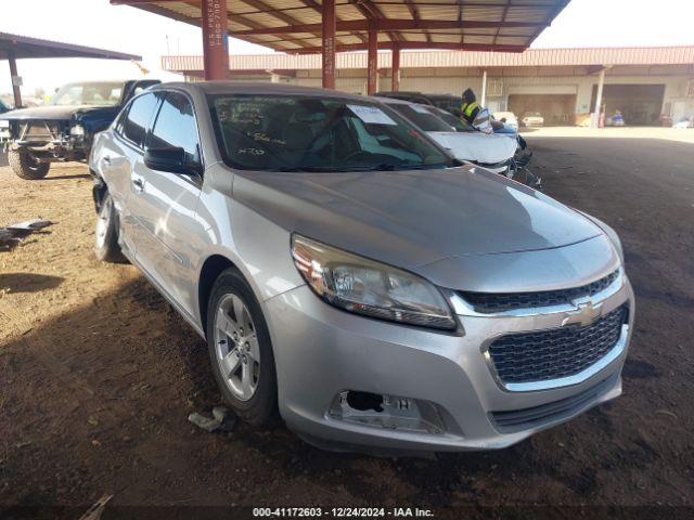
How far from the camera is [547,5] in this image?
12.9 metres

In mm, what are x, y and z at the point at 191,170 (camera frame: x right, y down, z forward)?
(-809, -465, 2832)

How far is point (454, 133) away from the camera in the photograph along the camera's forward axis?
23.9 ft

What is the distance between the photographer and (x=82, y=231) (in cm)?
619

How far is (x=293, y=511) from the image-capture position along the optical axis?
2.09 meters

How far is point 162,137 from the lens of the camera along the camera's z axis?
3537 millimetres

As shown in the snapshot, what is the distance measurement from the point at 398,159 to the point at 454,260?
4.87 feet

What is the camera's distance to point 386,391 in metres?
1.93

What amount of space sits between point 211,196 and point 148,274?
1192 millimetres

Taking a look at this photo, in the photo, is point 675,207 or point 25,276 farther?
point 675,207

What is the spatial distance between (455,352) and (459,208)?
0.85m

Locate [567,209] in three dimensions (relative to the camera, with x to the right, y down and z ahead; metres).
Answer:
(1.19, -0.27, 2.93)

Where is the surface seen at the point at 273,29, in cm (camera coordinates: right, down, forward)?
(-234, -735, 1738)

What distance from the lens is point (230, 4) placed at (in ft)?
43.7

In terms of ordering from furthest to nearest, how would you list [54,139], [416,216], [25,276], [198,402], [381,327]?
[54,139] → [25,276] → [198,402] → [416,216] → [381,327]

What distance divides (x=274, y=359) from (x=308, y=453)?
54 cm

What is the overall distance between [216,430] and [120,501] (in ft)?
1.73

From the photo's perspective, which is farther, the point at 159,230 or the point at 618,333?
the point at 159,230

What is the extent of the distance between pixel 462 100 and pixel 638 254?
7.59 meters

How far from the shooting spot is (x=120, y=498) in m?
2.12

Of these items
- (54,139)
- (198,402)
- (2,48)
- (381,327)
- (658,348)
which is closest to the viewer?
(381,327)

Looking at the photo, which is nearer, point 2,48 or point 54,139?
point 54,139

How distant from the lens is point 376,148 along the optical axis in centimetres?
344
